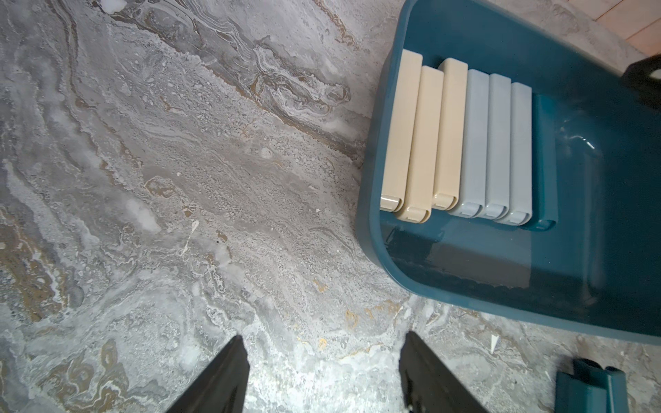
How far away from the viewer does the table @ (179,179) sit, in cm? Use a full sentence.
The table @ (179,179) is at a depth of 19.9 cm.
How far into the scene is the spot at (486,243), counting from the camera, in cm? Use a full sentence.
The estimated depth of the spot at (486,243) from the camera is 25.5 cm.
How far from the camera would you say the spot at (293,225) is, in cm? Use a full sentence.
Seen from the camera, the spot at (293,225) lies at a depth of 21.7 cm.
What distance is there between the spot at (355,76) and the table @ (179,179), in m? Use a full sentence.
Taking depth into account, the spot at (355,76) and the table @ (179,179) are 0.198 m apart.
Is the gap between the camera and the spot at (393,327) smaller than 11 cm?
no
